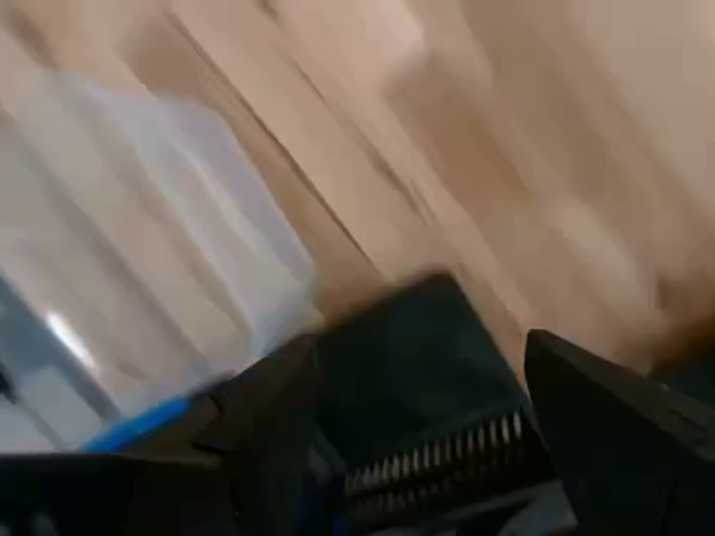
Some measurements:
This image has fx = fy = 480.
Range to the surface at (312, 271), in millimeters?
270
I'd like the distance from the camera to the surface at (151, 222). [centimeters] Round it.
29
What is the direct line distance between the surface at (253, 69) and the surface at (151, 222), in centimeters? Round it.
11
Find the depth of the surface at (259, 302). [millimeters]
287
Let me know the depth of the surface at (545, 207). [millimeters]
223
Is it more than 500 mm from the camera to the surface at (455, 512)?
No.
